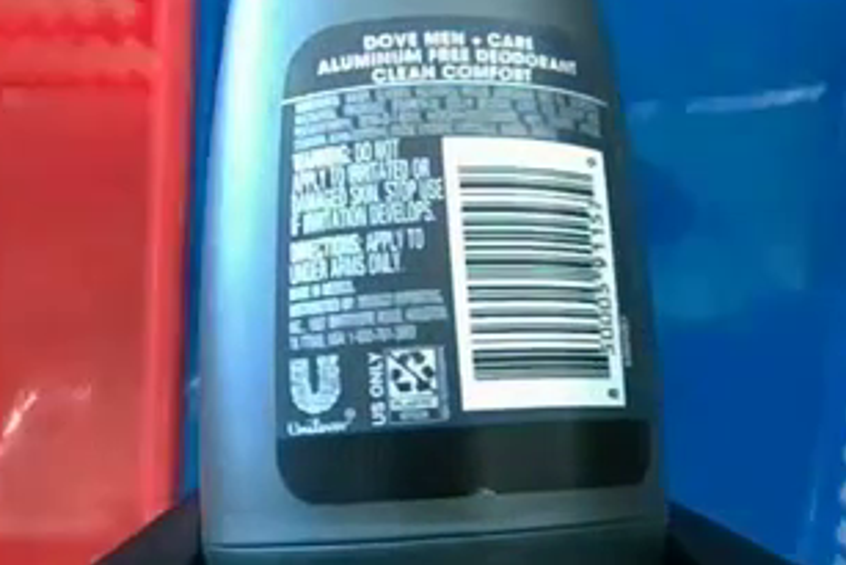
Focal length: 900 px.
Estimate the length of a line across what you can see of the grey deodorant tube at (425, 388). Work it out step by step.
Real size: about 4.2 cm
Edge pixels: (205, 388), (654, 388)
Size in pixels = 654 - 205 = 449 px
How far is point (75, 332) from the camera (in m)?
0.193
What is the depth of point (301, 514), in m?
0.077
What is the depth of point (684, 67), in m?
0.168
